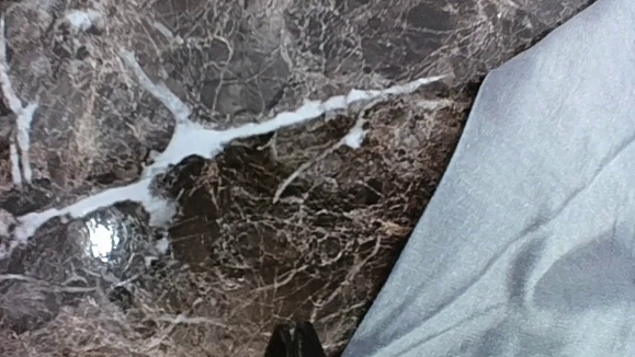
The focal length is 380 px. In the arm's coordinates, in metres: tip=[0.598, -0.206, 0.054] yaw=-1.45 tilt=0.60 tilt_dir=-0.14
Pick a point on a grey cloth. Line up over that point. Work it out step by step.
Grey cloth: pixel (512, 296)
Going straight down, the gripper lands at: (277, 304)
Gap right in the image ≈ 0.105 m
Gap up in the image ≈ -0.011 m, ignoring height (the point only appears above the landing spot because of the viewpoint)
Image right, in the arm's axes = (cos(yaw), sin(yaw)) = (cos(-1.45), sin(-1.45)) = (0.121, -0.993)
Image up, in the arm's axes = (-sin(yaw), cos(yaw)) = (0.993, 0.121)
Move = gap right · image right + gap up · image up = 0.105 · (0.121, -0.993) + (-0.011) · (0.993, 0.121) = (0.002, -0.106) m
New position = tip + move = (0.598, -0.206) + (0.002, -0.106) = (0.600, -0.312) m
Distance to move = √(0.002² + (-0.106)²) = 0.106 m
Lined up before moving (within 0.02 m)? 0.106 ≥ 0.02, so no
